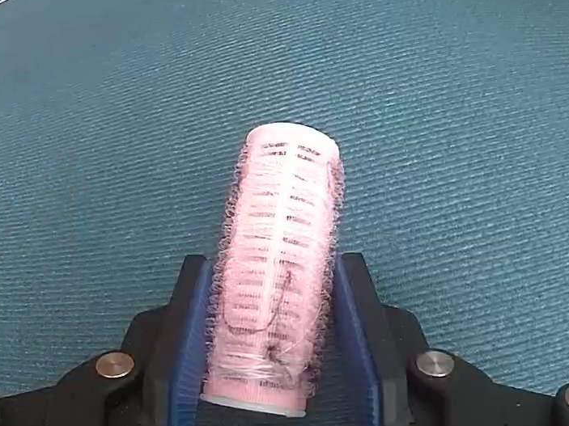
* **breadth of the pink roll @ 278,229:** 2.7 cm
